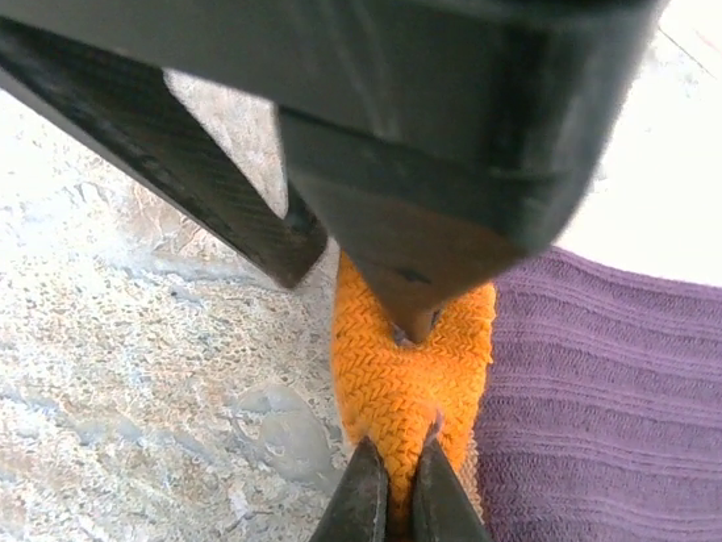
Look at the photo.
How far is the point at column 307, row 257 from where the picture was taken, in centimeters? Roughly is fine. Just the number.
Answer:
12
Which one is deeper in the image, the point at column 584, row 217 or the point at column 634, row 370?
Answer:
point at column 584, row 217
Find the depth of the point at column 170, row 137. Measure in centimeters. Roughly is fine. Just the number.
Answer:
7
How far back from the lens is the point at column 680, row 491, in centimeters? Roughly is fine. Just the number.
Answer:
12
